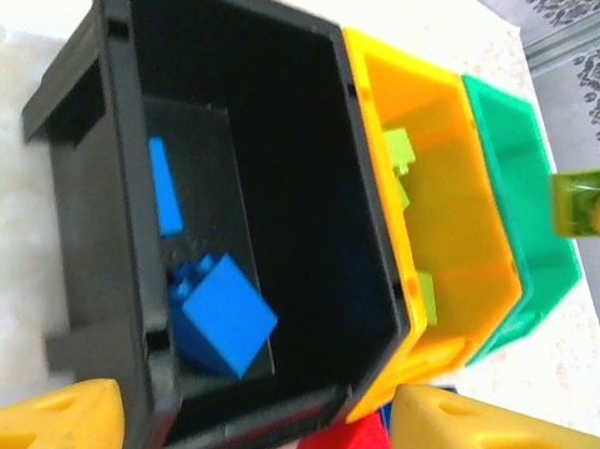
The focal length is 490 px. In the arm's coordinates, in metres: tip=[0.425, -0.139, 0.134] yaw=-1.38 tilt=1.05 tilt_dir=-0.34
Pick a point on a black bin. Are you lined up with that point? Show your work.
Black bin: pixel (112, 112)
Spot straight below the gripper: (161, 409)
Gap right in the image ≈ -0.022 m
Gap up in the image ≈ 0.076 m
Image right, in the arm's axes = (cos(yaw), sin(yaw)) = (cos(-1.38), sin(-1.38)) = (0.190, -0.982)
Image up, in the arm's axes = (-sin(yaw), cos(yaw)) = (0.982, 0.190)
Move = gap right × image right + gap up × image up = -0.022 × (0.190, -0.982) + 0.076 × (0.982, 0.190) = (0.070, 0.036) m
Goal = tip + move = (0.425, -0.139) + (0.070, 0.036) = (0.495, -0.103) m
Distance to move = √(0.070² + 0.036²) = 0.079 m
Lined up (within 0.02 m)? 0.079 ≥ 0.02, so no
